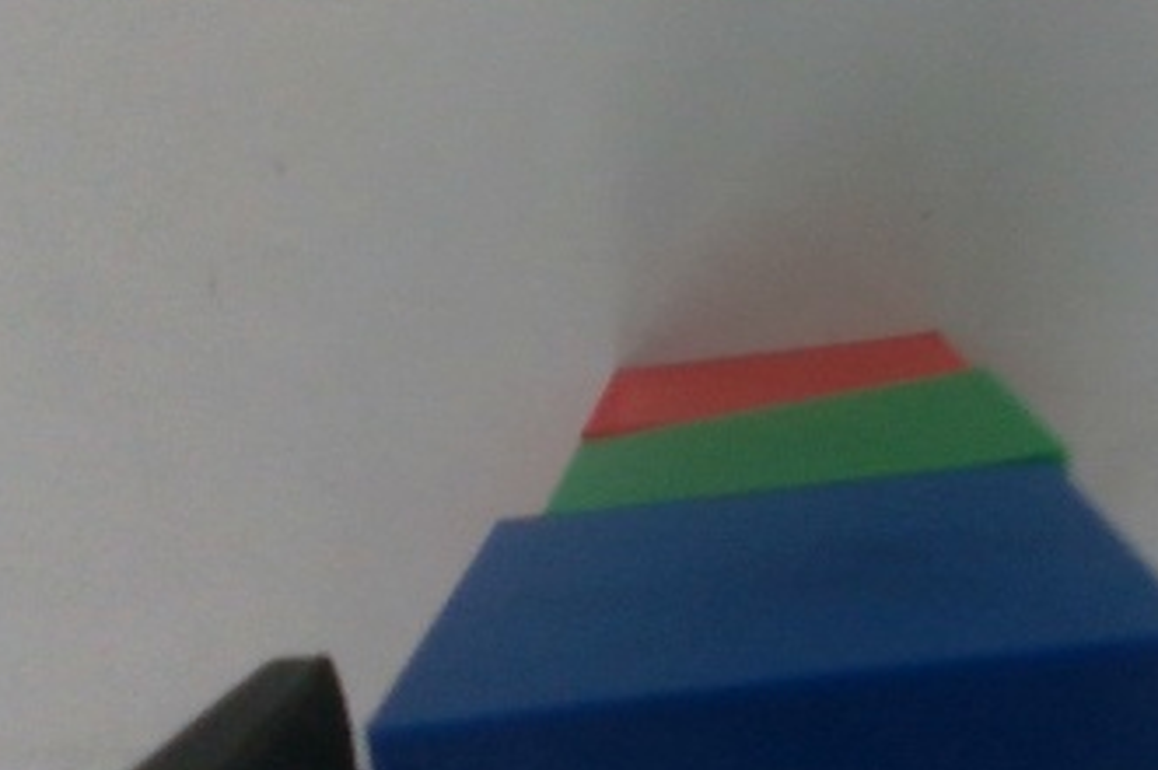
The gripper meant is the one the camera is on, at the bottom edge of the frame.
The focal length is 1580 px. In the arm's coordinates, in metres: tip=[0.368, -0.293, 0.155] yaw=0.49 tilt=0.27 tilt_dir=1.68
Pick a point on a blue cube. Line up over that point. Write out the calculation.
Blue cube: pixel (792, 726)
Spot straight below the gripper: (856, 765)
Gap right in the picture ≈ -0.005 m
Gap up in the picture ≈ 0.004 m
Picture right, in the arm's axes = (cos(yaw), sin(yaw)) = (cos(0.49), sin(0.49)) = (0.882, 0.471)
Picture up, in the arm's axes = (-sin(yaw), cos(yaw)) = (-0.471, 0.882)
Move = gap right × picture right + gap up × picture up = -0.005 × (0.882, 0.471) + 0.004 × (-0.471, 0.882) = (-0.006, 0.001) m
New position = tip + move = (0.368, -0.293) + (-0.006, 0.001) = (0.362, -0.292) m
Distance to move = √((-0.006)² + 0.001²) = 0.006 m
Lined up before the move (within 0.02 m)? 0.006 < 0.02, so yes
